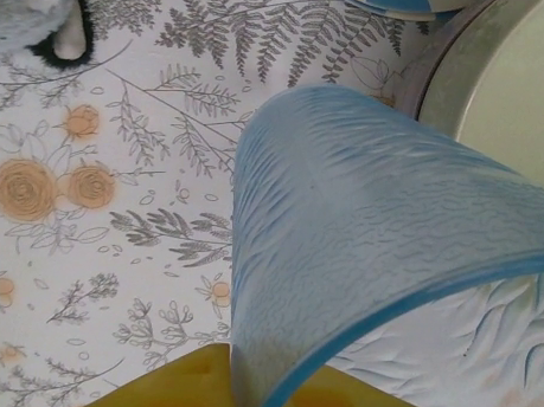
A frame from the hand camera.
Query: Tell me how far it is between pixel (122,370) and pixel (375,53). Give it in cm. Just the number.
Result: 26.0
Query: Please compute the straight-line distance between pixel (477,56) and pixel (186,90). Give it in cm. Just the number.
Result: 15.5
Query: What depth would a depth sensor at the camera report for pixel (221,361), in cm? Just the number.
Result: 8.3
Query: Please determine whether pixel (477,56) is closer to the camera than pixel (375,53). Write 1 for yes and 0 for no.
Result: 1
